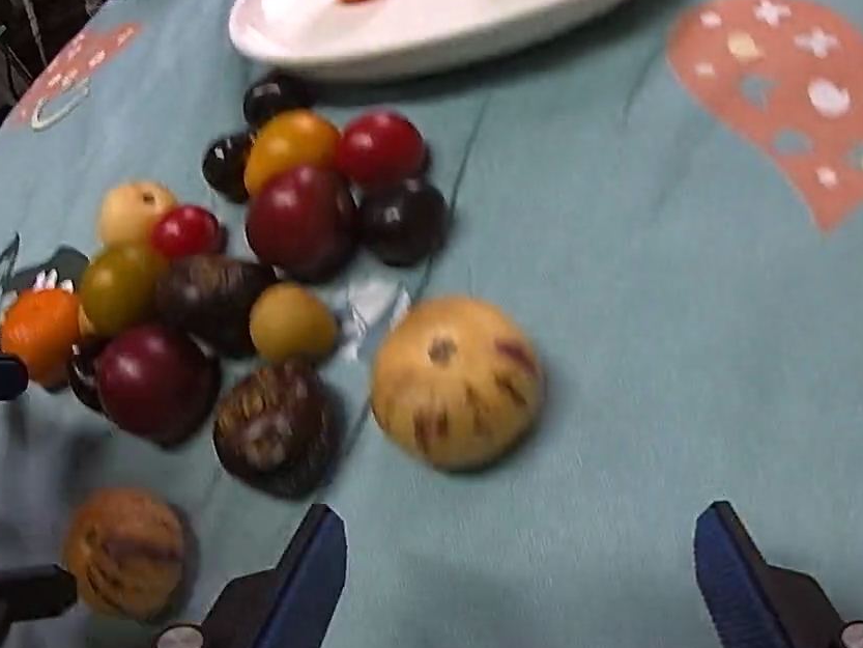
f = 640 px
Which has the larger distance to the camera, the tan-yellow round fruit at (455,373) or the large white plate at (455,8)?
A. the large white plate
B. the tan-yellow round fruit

A. the large white plate

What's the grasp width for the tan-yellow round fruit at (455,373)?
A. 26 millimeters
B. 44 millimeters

B. 44 millimeters

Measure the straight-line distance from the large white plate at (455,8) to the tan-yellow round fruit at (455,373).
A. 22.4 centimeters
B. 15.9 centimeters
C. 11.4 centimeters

A. 22.4 centimeters

